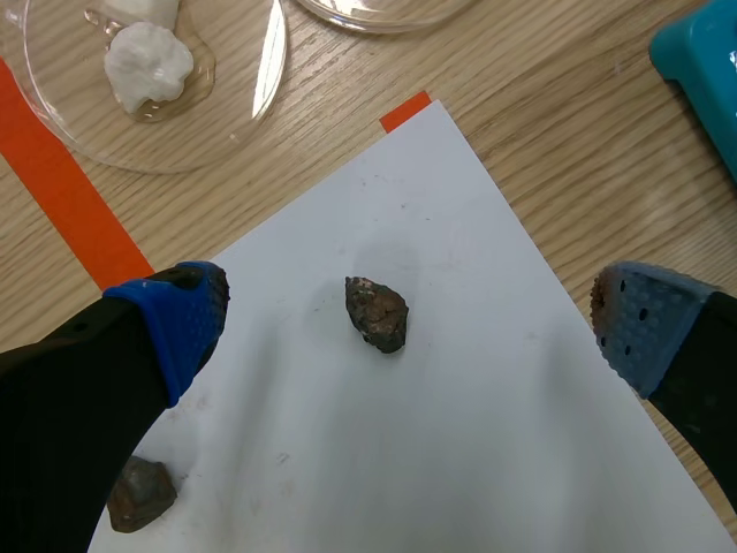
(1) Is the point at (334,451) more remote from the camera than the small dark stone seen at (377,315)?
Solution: Yes.
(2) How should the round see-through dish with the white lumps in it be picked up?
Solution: Hold it gently by the rim and keep it level so the contents don't slide or spill.
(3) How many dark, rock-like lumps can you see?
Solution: Two dark lumps.
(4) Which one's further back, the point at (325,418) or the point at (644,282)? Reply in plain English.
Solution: Seen from the camera, of the point at (325,418) and the point at (644,282) the further one is the point at (325,418).
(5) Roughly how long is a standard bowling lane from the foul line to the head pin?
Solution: About 18 metres (60 feet).
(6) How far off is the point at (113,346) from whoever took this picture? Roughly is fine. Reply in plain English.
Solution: Seen from the camera, the point at (113,346) lies at a depth of 8 cm.
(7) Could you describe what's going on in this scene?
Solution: A gripper with blue-padded fingers is open above a white sheet laid on a wood-grain surface. A dark, rough lump sits between the fingers, with another near the lower left. Around the sheet are strips of orange tape, clear round dishes and part of a teal object.
